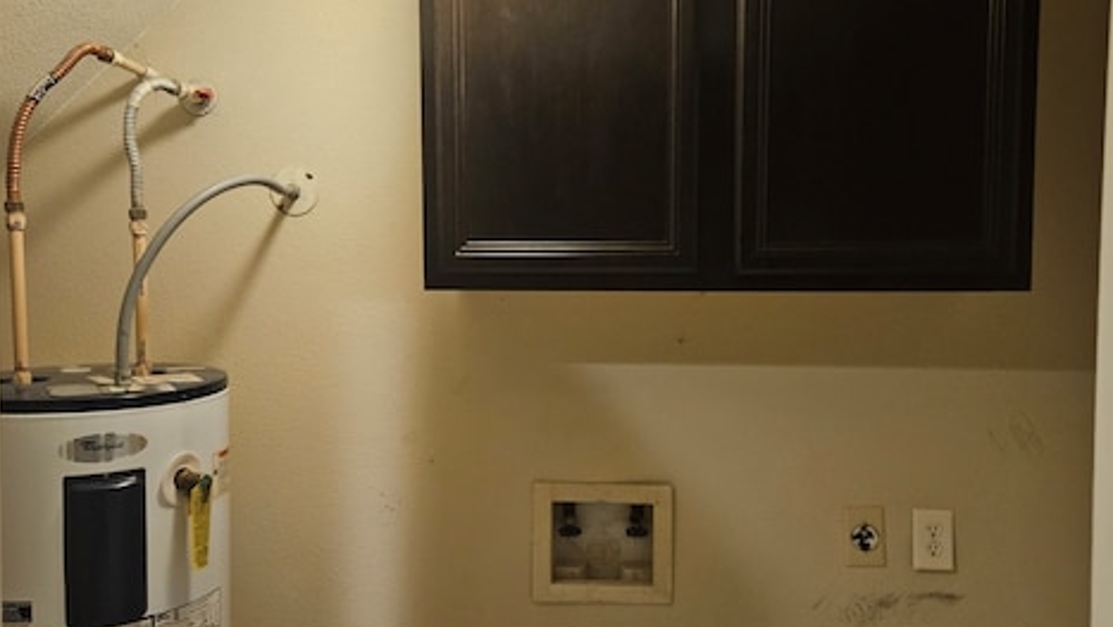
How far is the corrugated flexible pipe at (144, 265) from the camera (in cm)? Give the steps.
Opposite edges: (112, 368), (306, 179)
True span ≈ 43.3 cm
Apparent span = sqrt((306 - 112)^2 + (368 - 179)^2) = 271 px
Focal length ≈ 810 px
Distance from the camera = focal length * true span / apparent span = 810 * 43.3 / 271 = 129.4 cm
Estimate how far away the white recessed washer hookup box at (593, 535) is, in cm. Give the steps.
Opposite edges: (531, 542), (674, 542)
True span ≈ 27.0 cm
Apparent span = 674 - 531 = 143 px
Distance from the camera = focal length * true span / apparent span = 810 * 27.0 / 143 = 152.9 cm
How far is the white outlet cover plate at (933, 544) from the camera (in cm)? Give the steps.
Opposite edges: (933, 509), (933, 572)
True span ≈ 11.4 cm
Apparent span = 572 - 509 = 63 px
Distance from the camera = focal length * true span / apparent span = 810 * 11.4 / 63 = 146.6 cm
